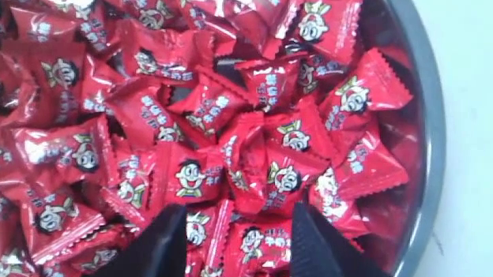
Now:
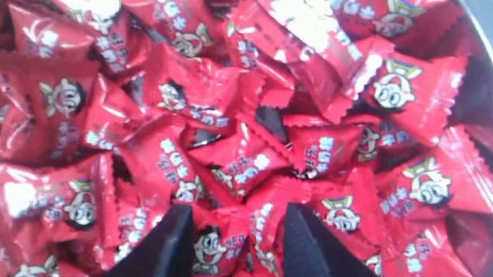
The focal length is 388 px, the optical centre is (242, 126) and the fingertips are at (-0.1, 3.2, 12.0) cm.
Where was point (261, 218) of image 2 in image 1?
[229, 147]
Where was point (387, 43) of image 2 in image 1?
out of view
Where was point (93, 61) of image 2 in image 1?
[80, 43]
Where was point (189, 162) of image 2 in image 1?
[167, 113]
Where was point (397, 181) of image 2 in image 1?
[332, 101]
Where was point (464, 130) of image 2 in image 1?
[377, 51]
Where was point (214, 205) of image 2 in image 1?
[193, 147]
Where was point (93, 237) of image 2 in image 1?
[98, 178]
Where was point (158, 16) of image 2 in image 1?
out of view
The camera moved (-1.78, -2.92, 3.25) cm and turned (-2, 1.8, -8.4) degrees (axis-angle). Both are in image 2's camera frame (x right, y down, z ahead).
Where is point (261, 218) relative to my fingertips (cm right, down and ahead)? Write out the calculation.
In image 1: (229, 147)
Lens distortion: small
With the camera's turn undone = (229, 147) rotated by (2, -1.8, 8.4) degrees = (215, 130)
Disparity in y = 130 - 218 = -88 px
Pixels from centre = 130 - 126 = 4 px
Depth = (focal length * move down - pixels from centre * move ahead) / disparity = (388 * (-2.92) - 4 * 3.25) / (-88) = (-1132.96 - 13) / (-88) = -1145.96 / (-88) = 13.0 cm
Right of the camera = (x - centre x) * depth / focal length = (261 - 242) * 13.0 / 388 = 0.6 cm
Down from the camera = (y - centre y) * depth / focal length = (218 - 126) * 13.0 / 388 = 3.1 cm
From the fingertips = (right, down, depth) - fingertips = (0.6, 3.1, 13.0) - (-0.1, 3.2, 12.0) = (0.7, -0.1, 1.0) cm
If I closed now, would that point be between the fingertips? maybe
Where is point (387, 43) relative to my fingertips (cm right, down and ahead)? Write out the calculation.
In image 1: out of view, so can't triangulate
Depth by eye ≈ 12.0 cm
Right of the camera = (x - centre x) * depth / focal length = (387 - 242) * 12.0 / 388 = 4.5 cm
Down from the camera = (y - centre y) * depth / focal length = (43 - 126) * 12.0 / 388 = -2.6 cm
From the fingertips = (right, down, depth) - fingertips = (4.5, -2.6, 12.0) - (-0.1, 3.2, 12.0) = (4.6, -5.8, 0.0) cm
If I closed now, would that point be between the fingertips? no
